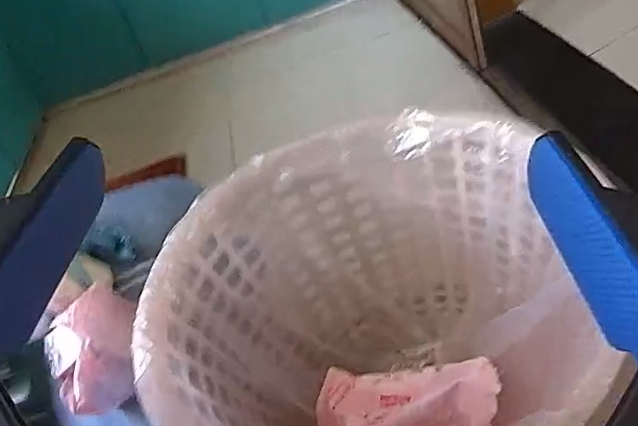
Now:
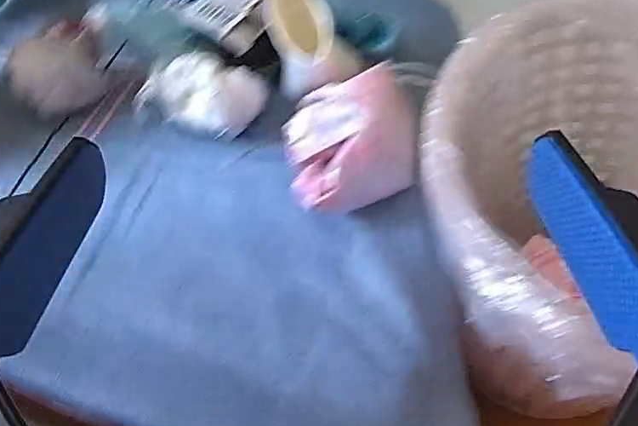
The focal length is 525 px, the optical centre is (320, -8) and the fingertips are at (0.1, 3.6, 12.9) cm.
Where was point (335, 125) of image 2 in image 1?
[66, 348]
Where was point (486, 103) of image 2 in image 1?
[210, 285]
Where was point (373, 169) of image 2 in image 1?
[110, 376]
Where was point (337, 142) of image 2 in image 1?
[73, 362]
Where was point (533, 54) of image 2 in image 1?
[256, 219]
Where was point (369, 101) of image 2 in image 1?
[84, 323]
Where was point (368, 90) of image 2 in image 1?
[85, 311]
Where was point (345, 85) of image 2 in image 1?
[69, 311]
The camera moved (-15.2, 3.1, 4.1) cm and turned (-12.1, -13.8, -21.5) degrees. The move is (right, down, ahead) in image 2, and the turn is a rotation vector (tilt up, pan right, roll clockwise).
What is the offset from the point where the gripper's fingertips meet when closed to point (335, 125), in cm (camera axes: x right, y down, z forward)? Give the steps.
Same point in image 1: (66, 348)
Lens distortion: too large to triangulate
Depth ≈ 26.1 cm
Right of the camera = (x - centre x) · depth / focal length = (335 - 320) · 26.1 / 525 = 0.7 cm
Down from the camera = (y - centre y) · depth / focal length = (125 - (-8)) · 26.1 / 525 = 6.6 cm
From the fingertips = (right, down, depth) - fingertips = (0.7, 6.6, 26.1) - (0.1, 3.6, 12.9) = (0.6, 3.0, 13.2) cm
Between the fingers? no
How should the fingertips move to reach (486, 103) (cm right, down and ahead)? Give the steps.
Same point in image 1: (210, 285)
Lens distortion: too large to triangulate
Depth ≈ 30.7 cm
Right of the camera ≈ 10.2 cm
Down from the camera ≈ 6.8 cm
From the fingertips = (right, down, depth) - fingertips = (10.2, 6.8, 30.7) - (0.1, 3.6, 12.9) = (10.1, 3.2, 17.8) cm
Between the fingers? no
